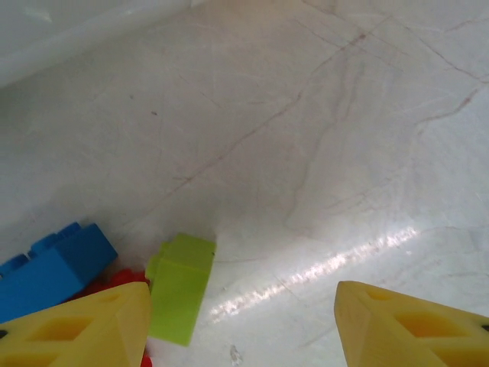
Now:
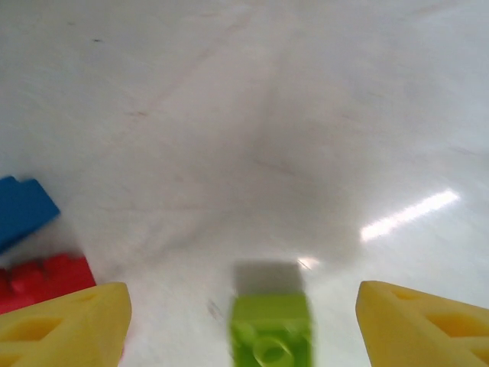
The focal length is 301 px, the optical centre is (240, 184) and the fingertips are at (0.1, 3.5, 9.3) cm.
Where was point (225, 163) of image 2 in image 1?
[258, 226]
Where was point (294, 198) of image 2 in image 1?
[314, 258]
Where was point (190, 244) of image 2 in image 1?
[219, 295]
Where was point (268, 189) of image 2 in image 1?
[293, 250]
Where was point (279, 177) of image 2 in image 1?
[303, 241]
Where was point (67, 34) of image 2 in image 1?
[126, 106]
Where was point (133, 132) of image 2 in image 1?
[178, 194]
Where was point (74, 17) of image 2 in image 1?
[135, 92]
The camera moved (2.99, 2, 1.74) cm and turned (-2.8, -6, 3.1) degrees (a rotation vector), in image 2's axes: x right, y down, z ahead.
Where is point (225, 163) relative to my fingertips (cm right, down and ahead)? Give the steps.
Match in image 1: (258, 226)
Lens distortion: small
Corrected for the turn = (258, 226) rotated by (2.8, 6, -3.1) degrees = (292, 210)
Parallax in x = 292 − 225 = 67 px
Pixels from centre = 292 − 240 = 52 px
Depth = (focal length × move right − pixels from centre × move ahead) / parallax = (301 × 2.99 − 52 × 1.74) / 67 = (899.99 − 90.48) / 67 = 809.51 / 67 = 12.1 cm
Right of the camera = (x − centre x) × depth / focal length = (225 − 240) × 12.1 / 301 = -0.6 cm
Down from the camera = (y − centre y) × depth / focal length = (163 − 184) × 12.1 / 301 = -0.8 cm
From the fingertips = (right, down, depth) − fingertips = (-0.6, -0.8, 12.1) − (0.1, 3.5, 9.3) = (-0.7, -4.3, 2.8) cm
Between the fingers? no
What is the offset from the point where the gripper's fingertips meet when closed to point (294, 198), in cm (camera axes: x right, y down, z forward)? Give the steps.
Match in image 1: (314, 258)
Lens distortion: small
Corrected for the turn = (314, 258) rotated by (2.8, 6, -3.1) degrees = (351, 240)
Parallax in x = 351 − 294 = 57 px
Pixels from centre = 351 − 240 = 111 px
Depth = (focal length × move right − pixels from centre × move ahead) / parallax = (301 × 2.99 − 111 × 1.74) / 57 = (899.99 − 193.14) / 57 = 706.85 / 57 = 12.4 cm
Right of the camera = (x − centre x) × depth / focal length = (294 − 240) × 12.4 / 301 = 2.2 cm
Down from the camera = (y − centre y) × depth / focal length = (198 − 184) × 12.4 / 301 = 0.6 cm
From the fingertips = (right, down, depth) − fingertips = (2.2, 0.6, 12.4) − (0.1, 3.5, 9.3) = (2.1, -2.9, 3.1) cm
Between the fingers? no
